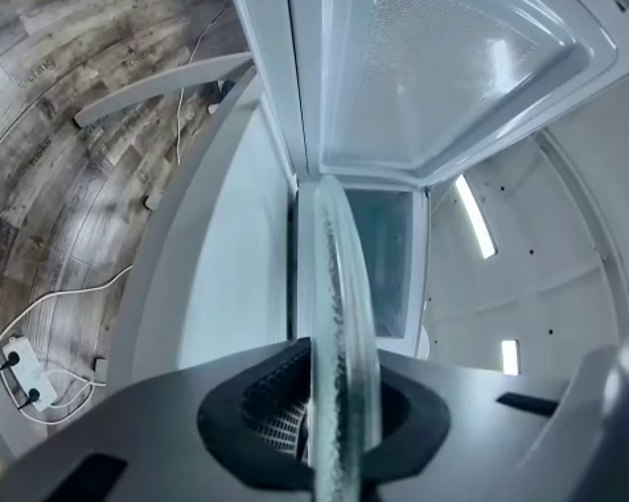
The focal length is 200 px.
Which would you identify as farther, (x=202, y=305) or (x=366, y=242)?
(x=366, y=242)

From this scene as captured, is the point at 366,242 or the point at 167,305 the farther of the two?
the point at 366,242

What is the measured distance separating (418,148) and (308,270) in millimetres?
240

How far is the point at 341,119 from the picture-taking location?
164 mm

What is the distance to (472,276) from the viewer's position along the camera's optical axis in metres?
2.926

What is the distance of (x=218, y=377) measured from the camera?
66 mm

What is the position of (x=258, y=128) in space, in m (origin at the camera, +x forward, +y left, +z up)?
(0.143, 0.046, 0.100)

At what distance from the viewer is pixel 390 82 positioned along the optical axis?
11.2 centimetres

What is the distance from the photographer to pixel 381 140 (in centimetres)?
19.7

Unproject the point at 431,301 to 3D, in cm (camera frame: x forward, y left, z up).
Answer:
(410.1, -264.1, -118.2)

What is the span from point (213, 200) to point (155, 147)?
3.430ft

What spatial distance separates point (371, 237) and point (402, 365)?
531mm

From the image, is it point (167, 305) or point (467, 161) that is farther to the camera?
point (467, 161)

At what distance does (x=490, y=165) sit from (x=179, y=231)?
3764 mm

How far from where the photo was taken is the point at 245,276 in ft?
0.471

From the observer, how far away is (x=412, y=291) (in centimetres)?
33.5

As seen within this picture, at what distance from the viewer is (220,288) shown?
4.02 inches
